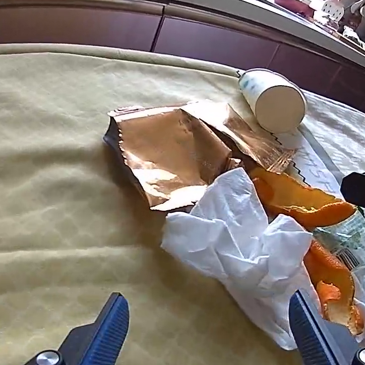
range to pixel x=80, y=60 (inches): 12
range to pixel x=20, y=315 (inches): 4
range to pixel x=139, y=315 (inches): 5
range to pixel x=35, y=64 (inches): 10
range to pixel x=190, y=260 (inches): 6
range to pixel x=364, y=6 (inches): 52
